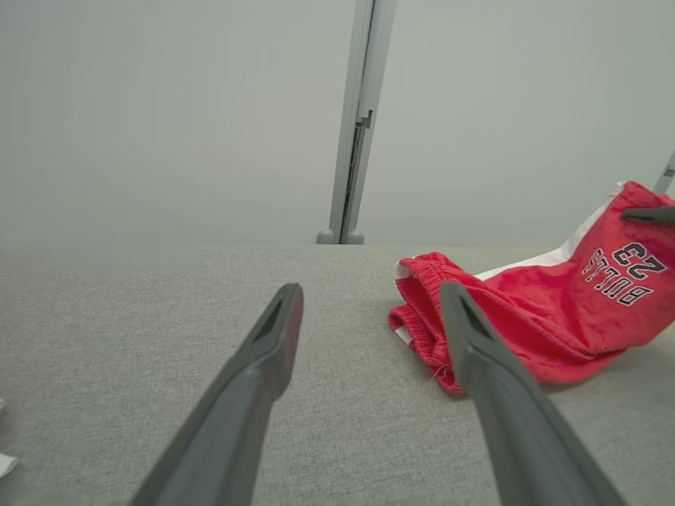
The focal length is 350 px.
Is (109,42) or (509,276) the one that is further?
(109,42)

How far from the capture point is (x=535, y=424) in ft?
0.190

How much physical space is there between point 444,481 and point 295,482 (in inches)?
3.18

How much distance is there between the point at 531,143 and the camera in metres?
0.778

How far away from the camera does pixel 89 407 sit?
0.206 m

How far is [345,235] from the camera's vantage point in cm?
79.6

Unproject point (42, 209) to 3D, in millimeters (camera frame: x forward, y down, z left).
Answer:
(629, -75, 502)

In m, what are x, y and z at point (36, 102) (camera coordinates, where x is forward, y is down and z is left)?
(0.550, -0.228, 0.457)

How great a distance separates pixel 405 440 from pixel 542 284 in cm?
20.4

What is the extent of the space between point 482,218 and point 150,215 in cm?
73.9

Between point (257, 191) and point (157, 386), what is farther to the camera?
point (257, 191)

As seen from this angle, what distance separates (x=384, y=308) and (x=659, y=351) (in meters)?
0.283

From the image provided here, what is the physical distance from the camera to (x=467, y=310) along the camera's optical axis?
8.7cm

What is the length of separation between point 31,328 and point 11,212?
1.679 feet

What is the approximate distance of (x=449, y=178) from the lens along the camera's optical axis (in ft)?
2.551

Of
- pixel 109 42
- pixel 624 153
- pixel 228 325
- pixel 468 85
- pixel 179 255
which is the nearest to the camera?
pixel 228 325

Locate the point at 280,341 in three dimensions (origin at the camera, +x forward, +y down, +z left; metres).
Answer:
(0.085, 0.021, 0.013)

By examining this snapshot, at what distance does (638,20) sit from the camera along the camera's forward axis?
2.224ft

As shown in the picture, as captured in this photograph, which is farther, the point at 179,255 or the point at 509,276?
the point at 179,255

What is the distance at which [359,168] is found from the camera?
722mm

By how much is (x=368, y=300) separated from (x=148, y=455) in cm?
19.7

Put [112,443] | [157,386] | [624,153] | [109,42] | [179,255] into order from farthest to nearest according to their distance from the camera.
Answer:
[624,153], [109,42], [179,255], [157,386], [112,443]

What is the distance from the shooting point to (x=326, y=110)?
2.143 ft
